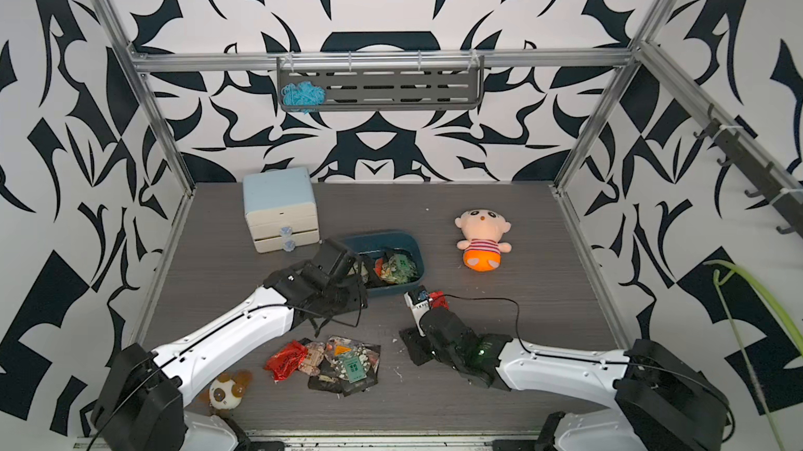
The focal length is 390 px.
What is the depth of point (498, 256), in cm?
100.2
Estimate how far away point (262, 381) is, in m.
0.86
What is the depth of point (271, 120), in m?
1.09
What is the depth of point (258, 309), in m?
0.53
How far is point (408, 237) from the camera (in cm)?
102.0
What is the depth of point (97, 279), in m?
0.86
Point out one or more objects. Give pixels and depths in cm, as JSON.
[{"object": "plush doll orange pants", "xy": [484, 229], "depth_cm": 102.3}, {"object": "small blue cream drawer cabinet", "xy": [279, 204], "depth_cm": 96.7}, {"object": "small brown white plush dog", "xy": [223, 394], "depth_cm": 80.3}, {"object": "blue crumpled item on shelf", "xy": [303, 94], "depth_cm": 92.0}]
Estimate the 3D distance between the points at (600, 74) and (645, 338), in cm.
65.3
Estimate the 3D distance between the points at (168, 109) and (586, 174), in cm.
119.4
